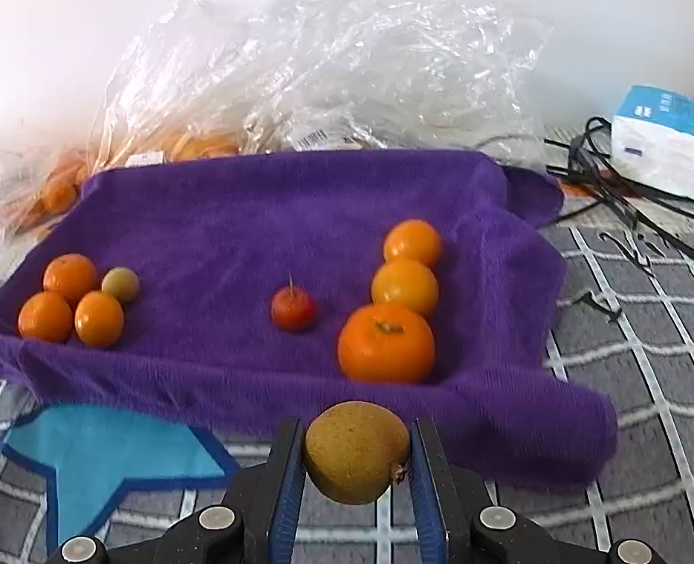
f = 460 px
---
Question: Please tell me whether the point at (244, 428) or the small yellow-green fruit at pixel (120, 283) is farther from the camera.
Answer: The small yellow-green fruit at pixel (120, 283).

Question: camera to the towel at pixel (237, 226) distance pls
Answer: Approx. 33 centimetres.

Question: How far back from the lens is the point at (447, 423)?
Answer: Approx. 16 centimetres.

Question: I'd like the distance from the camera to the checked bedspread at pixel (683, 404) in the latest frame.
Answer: Approx. 17 centimetres.

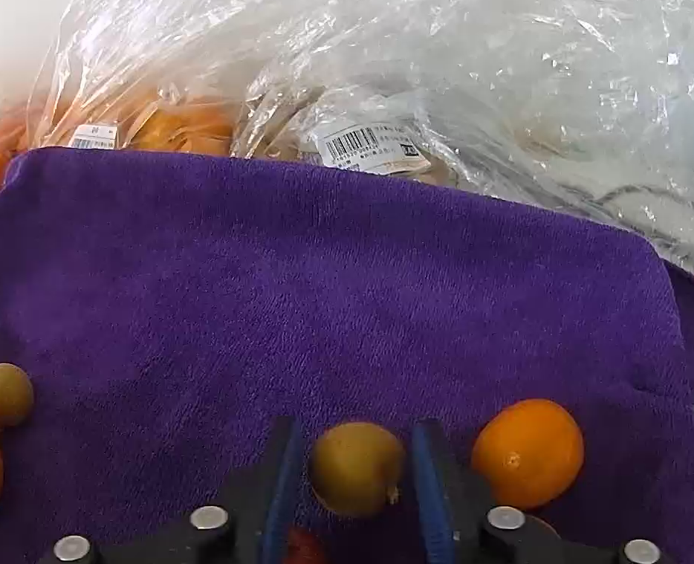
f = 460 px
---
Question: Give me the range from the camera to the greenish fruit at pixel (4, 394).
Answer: Approx. 13 centimetres.

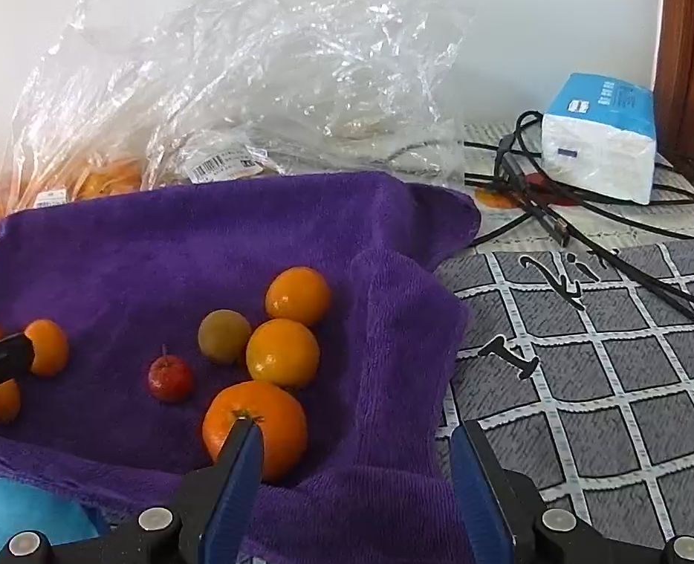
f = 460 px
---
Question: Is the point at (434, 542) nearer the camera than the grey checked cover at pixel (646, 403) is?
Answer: Yes.

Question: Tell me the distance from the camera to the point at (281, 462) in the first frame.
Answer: Approx. 9 centimetres.

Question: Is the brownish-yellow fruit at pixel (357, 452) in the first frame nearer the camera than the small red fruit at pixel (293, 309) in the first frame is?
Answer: Yes.

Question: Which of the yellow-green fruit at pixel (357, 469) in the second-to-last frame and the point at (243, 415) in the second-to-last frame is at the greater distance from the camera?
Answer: The point at (243, 415) in the second-to-last frame.

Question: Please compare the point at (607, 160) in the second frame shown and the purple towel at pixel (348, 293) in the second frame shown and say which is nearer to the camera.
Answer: The purple towel at pixel (348, 293) in the second frame shown.

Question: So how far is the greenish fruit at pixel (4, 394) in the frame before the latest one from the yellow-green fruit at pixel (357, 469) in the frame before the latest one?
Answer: Approx. 13 centimetres.

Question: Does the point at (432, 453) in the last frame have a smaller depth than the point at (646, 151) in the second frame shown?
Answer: Yes.

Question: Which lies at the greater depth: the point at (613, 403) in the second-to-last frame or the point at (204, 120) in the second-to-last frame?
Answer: The point at (204, 120) in the second-to-last frame.

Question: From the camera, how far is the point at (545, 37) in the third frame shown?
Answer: Approx. 38 centimetres.

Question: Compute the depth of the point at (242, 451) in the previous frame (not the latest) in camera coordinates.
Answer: Approx. 14 centimetres.

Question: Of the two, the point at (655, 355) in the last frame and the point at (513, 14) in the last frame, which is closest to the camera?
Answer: The point at (655, 355) in the last frame.

